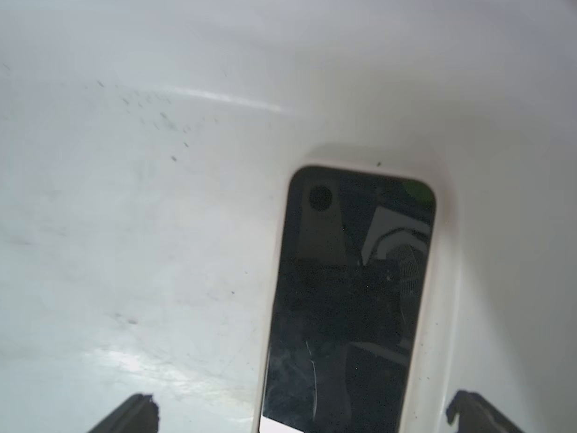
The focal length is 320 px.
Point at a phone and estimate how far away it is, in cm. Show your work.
Position in the image: (346, 324)
Edge pixels: (272, 315), (415, 337)
Size in pixels = √((415 - 272)² + (337 - 315)²) = 145 px
Real size ≈ 7.4 cm
Distance = focal length × real size / size in pixels = 320 × 7.4 / 145 = 16.3 cm
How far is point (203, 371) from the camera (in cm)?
17.0
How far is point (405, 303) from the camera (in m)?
0.161
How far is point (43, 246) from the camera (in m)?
0.168
